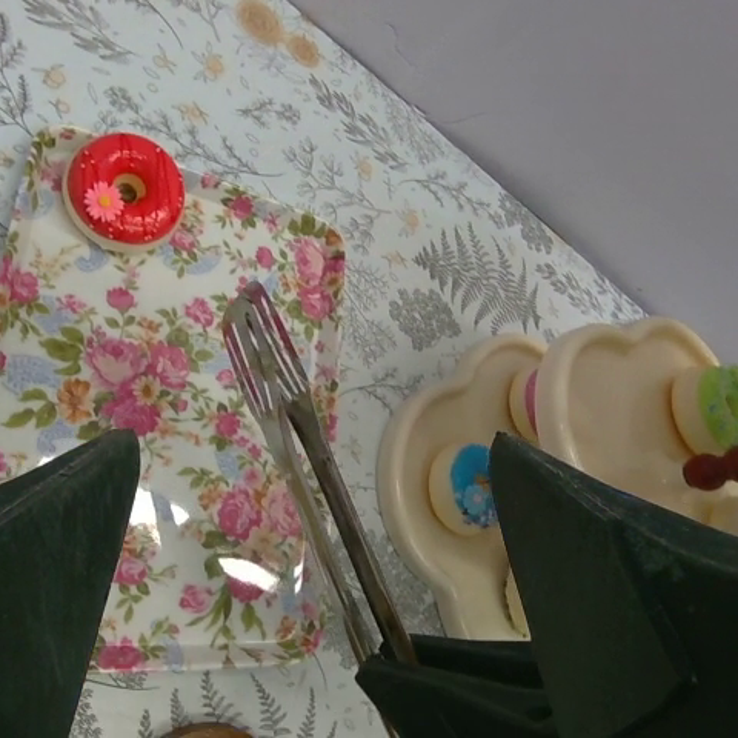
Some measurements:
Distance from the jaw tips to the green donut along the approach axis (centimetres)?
approximately 15.6 centimeters

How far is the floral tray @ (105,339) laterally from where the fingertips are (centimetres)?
left by 12.3 centimeters

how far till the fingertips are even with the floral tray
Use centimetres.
approximately 15.5 centimeters

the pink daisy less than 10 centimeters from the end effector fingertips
no

